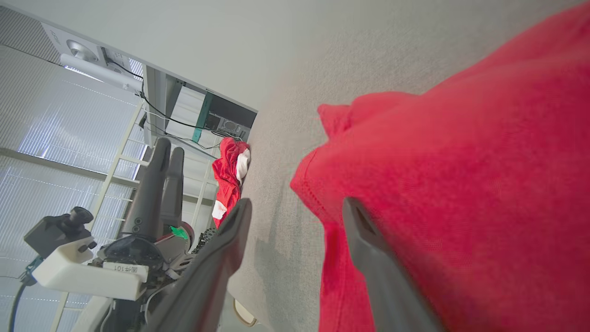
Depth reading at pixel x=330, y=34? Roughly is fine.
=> 341 millimeters
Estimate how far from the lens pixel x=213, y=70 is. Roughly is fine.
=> 885 millimeters
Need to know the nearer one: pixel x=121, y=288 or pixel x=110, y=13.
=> Pixel x=121, y=288
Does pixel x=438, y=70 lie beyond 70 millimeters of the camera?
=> Yes
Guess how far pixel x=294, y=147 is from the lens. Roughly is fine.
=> 277 millimeters
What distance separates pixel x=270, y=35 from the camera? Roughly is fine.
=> 724 millimeters
